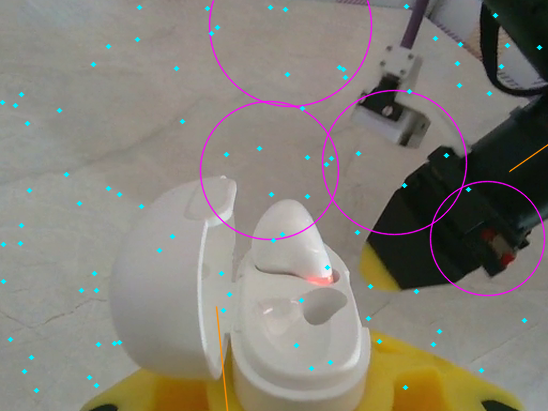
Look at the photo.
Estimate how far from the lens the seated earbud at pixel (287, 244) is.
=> 7.8 cm.
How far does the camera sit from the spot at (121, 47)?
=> 46.9 cm.
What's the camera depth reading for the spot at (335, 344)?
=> 6.4 cm.
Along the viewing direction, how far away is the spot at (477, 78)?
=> 70.7 cm.
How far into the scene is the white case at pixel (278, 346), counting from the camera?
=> 6.3 cm.
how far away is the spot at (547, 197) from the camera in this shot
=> 20.1 cm.
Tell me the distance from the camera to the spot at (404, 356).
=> 7.2 cm.
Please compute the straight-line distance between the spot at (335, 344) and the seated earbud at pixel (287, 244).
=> 2.1 cm.
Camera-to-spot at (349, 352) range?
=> 6.2 cm.
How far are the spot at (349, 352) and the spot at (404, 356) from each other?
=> 1.5 cm.
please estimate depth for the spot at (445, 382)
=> 6.5 cm.
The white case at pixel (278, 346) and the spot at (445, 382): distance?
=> 2.7 cm.
